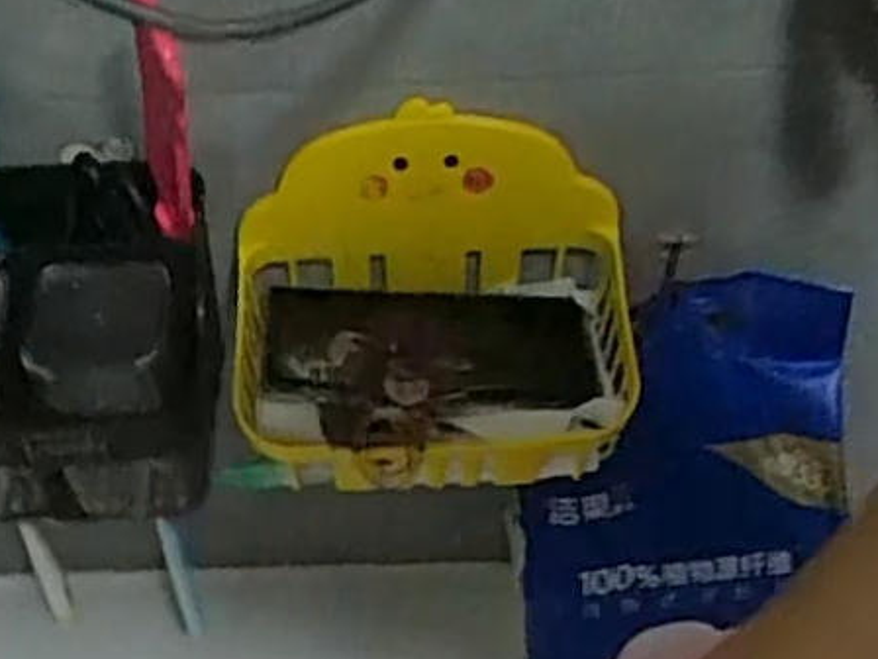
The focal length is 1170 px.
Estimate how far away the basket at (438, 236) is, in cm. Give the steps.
Edges: (235, 292), (629, 295)
Actual size ≈ 19.0 cm
Apparent size = sqrt((629 - 235)^2 + (295 - 292)^2) = 394 px
Distance from the camera = focal length * actual size / apparent size = 1170 * 19.0 / 394 = 56.4 cm
